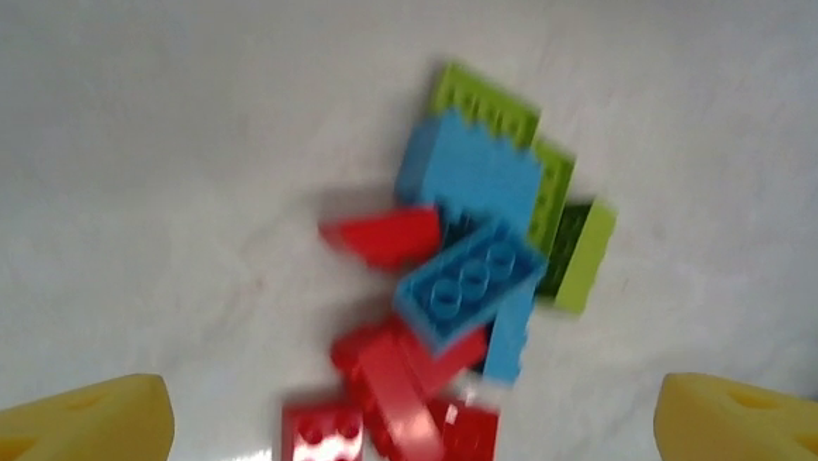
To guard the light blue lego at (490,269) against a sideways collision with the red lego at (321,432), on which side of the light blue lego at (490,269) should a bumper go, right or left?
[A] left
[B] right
A
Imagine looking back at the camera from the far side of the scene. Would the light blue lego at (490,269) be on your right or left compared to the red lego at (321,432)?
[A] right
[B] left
B
